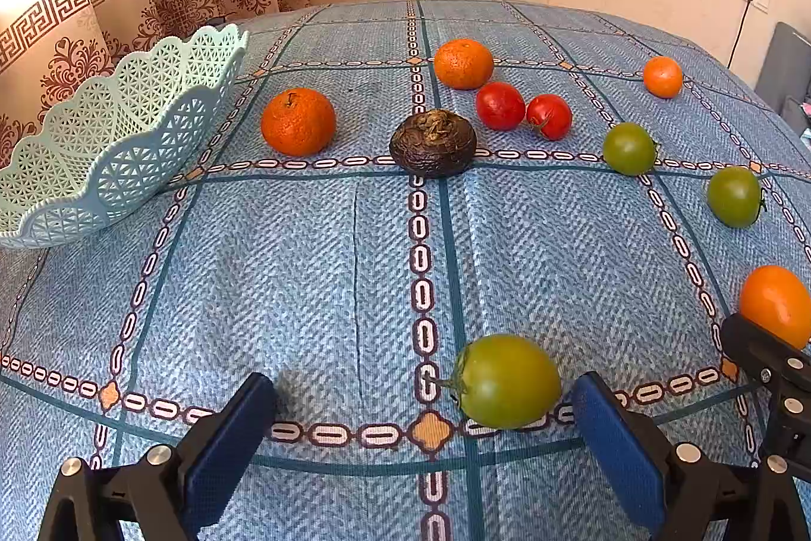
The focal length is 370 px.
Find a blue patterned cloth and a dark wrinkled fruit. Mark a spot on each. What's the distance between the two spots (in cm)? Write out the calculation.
Blue patterned cloth: pixel (380, 519), depth ≈ 8.9 cm
Dark wrinkled fruit: pixel (433, 143), depth ≈ 15.6 cm
Gap in the image plane ≈ 13.0 cm
Depth gap = 15.6 - 8.9 = 6.7 cm
Distance = √(gap in the image plane² + depth gap²) = √(13.0² + 6.7²) = 14.6 cm
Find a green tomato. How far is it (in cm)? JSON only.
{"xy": [506, 382], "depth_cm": 9.1}
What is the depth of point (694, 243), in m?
0.145
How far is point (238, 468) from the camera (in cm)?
7.9
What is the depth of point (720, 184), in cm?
14.3
